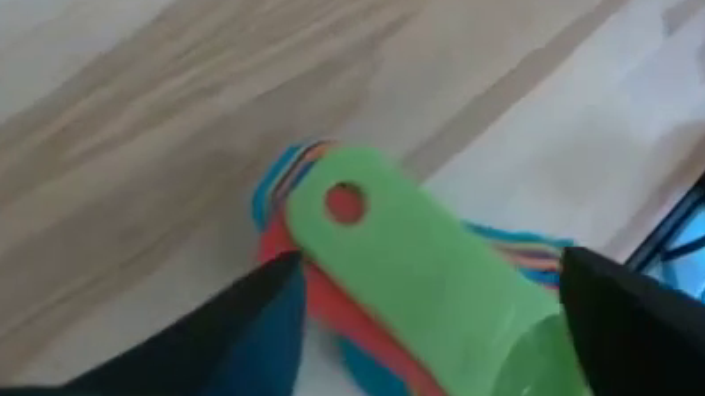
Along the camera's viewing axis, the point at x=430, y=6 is 20.7 cm out.
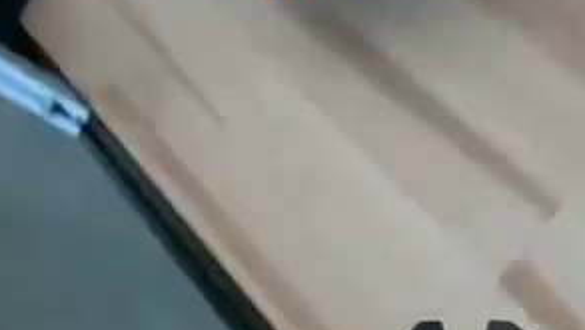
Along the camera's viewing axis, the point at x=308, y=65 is 34.5 cm out.
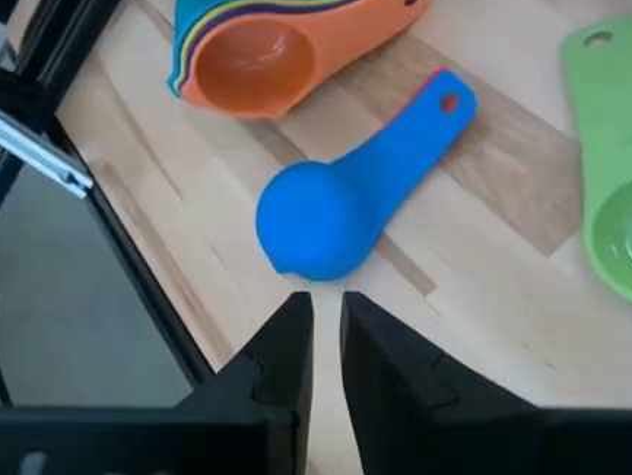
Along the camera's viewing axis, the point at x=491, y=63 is 24.3 cm out.
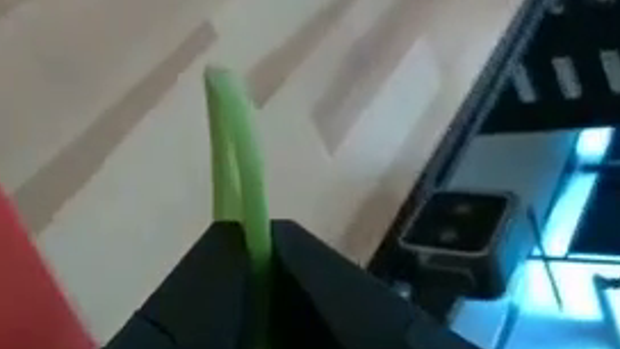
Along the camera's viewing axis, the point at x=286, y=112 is 32.6 cm out.
